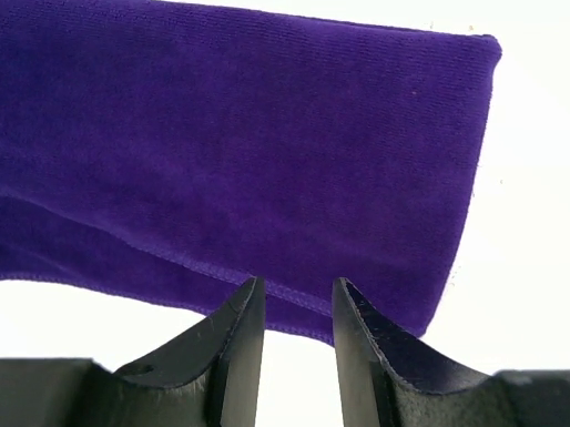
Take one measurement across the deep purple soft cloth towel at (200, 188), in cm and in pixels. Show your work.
Real span: about 15.0 cm
Edge pixels: (187, 307), (220, 8)
Apparent span = sqrt((220 - 187)^2 + (307 - 8)^2) = 301 px
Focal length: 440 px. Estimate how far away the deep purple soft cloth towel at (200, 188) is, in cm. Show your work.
Distance = focal length * real span / apparent span = 440 * 15.0 / 301 = 21.9 cm
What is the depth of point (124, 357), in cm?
27.6
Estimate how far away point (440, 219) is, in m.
0.191
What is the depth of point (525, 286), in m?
0.214
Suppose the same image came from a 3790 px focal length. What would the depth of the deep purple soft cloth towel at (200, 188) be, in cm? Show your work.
Distance = focal length * real span / apparent span = 3790 * 15.0 / 301 = 188.9 cm
